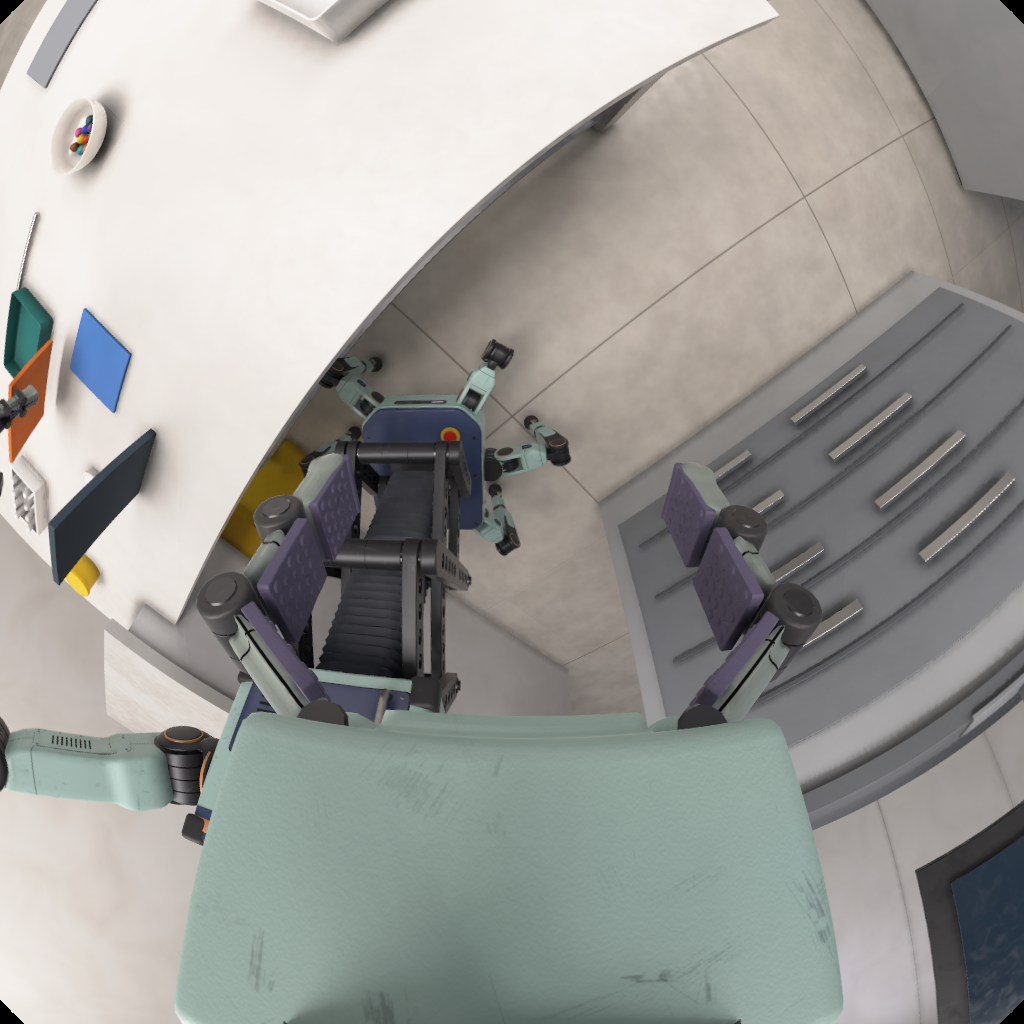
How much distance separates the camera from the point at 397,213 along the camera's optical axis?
364 millimetres

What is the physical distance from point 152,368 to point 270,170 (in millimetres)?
338

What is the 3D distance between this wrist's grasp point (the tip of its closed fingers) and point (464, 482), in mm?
799

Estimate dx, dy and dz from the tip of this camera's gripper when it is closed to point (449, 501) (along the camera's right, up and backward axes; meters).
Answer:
(-0.163, 0.018, -0.966)

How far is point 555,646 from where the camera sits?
6.676 feet

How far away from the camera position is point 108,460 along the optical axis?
21.11 inches

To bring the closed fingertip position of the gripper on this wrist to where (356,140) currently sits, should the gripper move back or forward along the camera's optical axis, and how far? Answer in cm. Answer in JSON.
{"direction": "forward", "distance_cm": 16.8}

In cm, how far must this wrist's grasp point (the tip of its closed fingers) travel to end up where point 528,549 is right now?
151.5

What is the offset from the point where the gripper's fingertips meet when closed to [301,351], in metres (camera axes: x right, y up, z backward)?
(-0.259, 0.188, -0.315)

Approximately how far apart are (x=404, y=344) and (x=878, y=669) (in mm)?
1401

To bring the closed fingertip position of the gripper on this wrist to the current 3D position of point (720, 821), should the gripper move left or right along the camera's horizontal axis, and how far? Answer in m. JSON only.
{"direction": "right", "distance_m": 0.024}

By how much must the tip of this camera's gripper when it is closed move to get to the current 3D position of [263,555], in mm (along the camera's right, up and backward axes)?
(-61, -20, 47)

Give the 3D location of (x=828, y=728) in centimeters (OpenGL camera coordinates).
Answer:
(56.2, -38.4, -54.1)

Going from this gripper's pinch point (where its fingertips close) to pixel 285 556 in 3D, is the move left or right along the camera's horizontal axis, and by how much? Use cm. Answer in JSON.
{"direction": "left", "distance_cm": 5.5}

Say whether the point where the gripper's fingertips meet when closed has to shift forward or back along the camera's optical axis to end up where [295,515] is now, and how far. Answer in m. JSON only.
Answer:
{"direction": "back", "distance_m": 0.035}

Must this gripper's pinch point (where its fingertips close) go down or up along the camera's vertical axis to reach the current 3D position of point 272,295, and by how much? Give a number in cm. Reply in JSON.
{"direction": "up", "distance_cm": 25.0}

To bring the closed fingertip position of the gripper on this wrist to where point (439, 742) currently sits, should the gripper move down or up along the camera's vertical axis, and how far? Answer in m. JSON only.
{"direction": "down", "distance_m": 0.038}

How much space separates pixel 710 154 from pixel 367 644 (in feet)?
4.69

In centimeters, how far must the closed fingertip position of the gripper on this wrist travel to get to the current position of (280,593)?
8.0

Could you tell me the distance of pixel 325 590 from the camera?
4.272 feet
